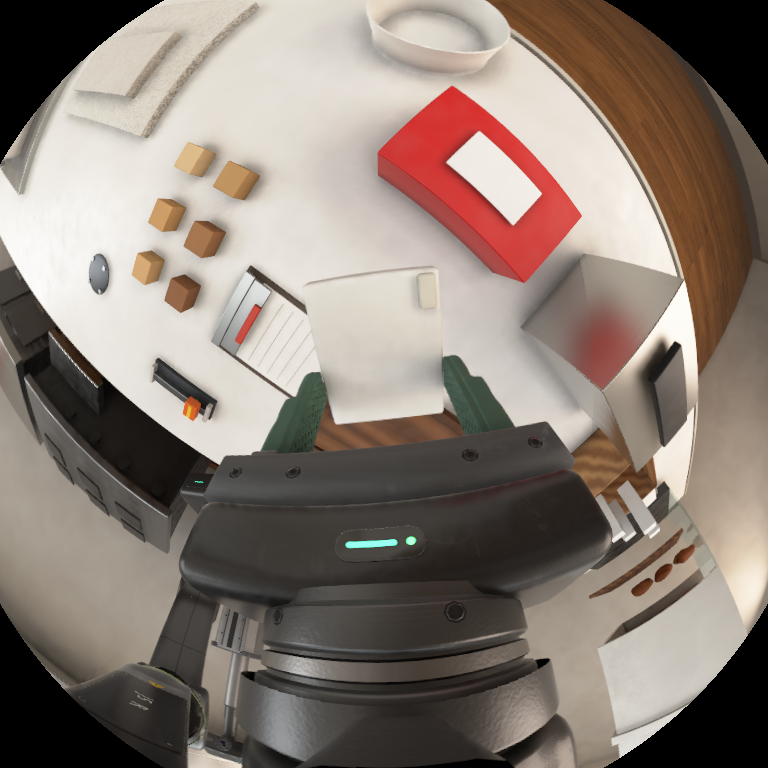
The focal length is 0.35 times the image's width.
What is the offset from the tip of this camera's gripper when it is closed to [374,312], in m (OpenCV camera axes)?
(-0.005, -0.035, -0.022)

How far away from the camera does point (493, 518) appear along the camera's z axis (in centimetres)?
5.0

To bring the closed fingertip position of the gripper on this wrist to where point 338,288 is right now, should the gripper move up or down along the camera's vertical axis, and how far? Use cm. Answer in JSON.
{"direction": "up", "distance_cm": 4.7}

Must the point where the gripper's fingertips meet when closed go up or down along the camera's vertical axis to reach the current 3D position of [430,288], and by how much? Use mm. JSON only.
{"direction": "up", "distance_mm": 46}

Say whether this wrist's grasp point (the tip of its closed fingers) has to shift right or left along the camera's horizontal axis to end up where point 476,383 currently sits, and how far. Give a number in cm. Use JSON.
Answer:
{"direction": "right", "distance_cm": 4.5}

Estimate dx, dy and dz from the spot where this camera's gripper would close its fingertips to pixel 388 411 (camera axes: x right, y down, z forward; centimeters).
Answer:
(0.3, 2.2, 1.1)

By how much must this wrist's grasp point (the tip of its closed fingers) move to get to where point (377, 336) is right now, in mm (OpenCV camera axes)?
(-3, -23, -15)

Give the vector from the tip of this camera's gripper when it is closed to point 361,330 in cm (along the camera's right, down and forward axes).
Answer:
(-1.2, -2.6, -1.7)

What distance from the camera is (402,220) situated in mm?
289

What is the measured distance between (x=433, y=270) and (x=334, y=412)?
0.11 m

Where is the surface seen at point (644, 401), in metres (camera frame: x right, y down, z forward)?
(0.303, 0.020, 0.204)

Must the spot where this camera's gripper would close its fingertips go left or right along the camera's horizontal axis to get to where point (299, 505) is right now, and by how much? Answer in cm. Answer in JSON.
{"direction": "left", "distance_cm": 2.2}

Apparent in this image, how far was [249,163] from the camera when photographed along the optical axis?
0.771ft

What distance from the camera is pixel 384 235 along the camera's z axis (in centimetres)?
29.9

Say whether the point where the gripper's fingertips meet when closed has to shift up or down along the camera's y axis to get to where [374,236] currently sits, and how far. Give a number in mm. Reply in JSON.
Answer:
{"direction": "up", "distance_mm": 181}

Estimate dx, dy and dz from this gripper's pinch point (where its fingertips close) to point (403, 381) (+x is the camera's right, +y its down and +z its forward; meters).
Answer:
(0.013, 0.002, 0.000)

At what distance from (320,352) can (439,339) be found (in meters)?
0.07

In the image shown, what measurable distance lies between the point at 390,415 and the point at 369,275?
3.56 inches

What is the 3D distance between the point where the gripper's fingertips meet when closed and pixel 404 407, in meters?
0.03

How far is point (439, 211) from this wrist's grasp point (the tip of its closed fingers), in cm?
20.9
